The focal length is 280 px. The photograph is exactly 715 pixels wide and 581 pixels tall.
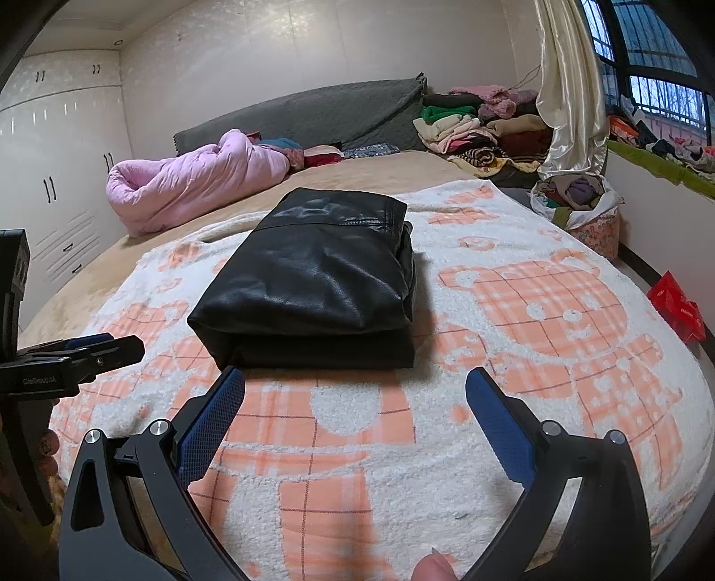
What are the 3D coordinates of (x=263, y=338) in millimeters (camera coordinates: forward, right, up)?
(240, -85, -40)

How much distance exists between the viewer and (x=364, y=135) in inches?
70.06

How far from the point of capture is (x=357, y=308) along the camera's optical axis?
0.20 m

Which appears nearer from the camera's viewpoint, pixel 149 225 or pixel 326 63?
pixel 149 225

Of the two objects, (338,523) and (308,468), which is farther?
(308,468)

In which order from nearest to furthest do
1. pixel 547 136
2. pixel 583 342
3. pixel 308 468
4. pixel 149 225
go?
pixel 308 468, pixel 583 342, pixel 149 225, pixel 547 136

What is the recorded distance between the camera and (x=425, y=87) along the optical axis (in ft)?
5.30

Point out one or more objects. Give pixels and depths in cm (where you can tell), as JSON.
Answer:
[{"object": "curtain", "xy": [572, 90]}, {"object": "grey headboard", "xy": [313, 112], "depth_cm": 173.4}, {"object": "pink quilt", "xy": [197, 183], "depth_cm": 93.5}]

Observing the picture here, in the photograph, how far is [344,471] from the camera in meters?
0.17

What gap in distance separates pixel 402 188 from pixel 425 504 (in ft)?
2.67

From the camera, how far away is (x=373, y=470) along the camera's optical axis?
164 mm

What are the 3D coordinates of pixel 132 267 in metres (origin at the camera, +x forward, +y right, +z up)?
(0.632, -0.685, 0.082)

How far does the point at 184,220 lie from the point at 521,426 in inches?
49.19

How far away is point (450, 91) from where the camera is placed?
1.64 m

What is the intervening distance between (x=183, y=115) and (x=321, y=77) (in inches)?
52.82

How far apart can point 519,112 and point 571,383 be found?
1.80 m

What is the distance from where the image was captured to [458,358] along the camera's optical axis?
22.9 centimetres

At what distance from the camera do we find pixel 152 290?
1.440ft
